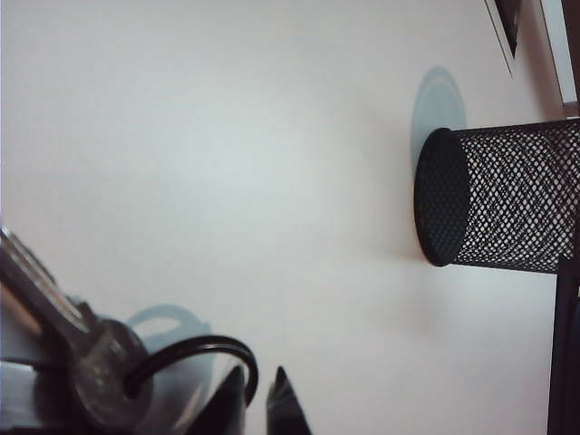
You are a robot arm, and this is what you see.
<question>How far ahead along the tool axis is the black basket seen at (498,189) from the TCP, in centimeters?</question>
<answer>14</answer>
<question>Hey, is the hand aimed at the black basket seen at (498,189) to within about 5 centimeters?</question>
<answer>No.</answer>
